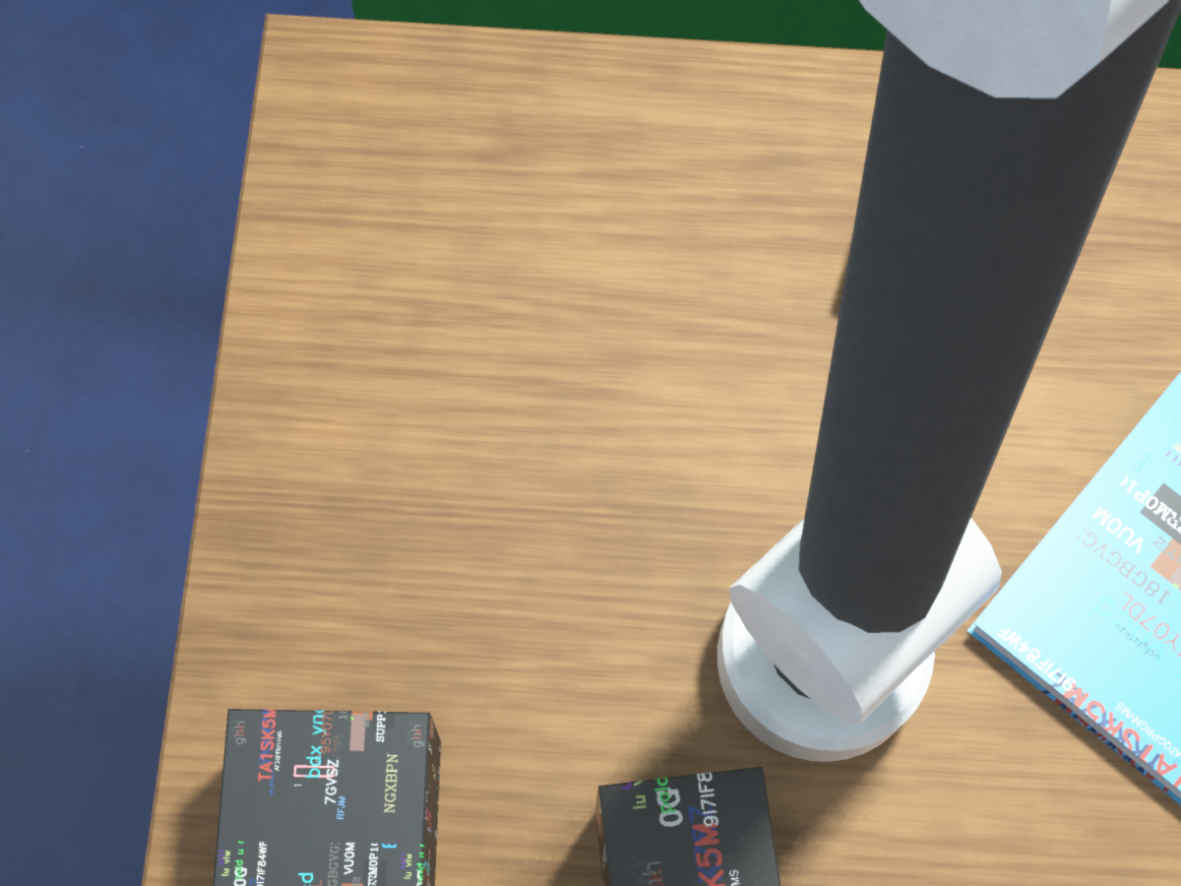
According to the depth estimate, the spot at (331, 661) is 29 inches from the camera.
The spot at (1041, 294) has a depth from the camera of 15 inches.
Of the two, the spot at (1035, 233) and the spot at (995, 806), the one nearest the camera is the spot at (1035, 233).
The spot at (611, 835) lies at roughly 26 inches from the camera.
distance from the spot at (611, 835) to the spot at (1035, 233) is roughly 14 inches
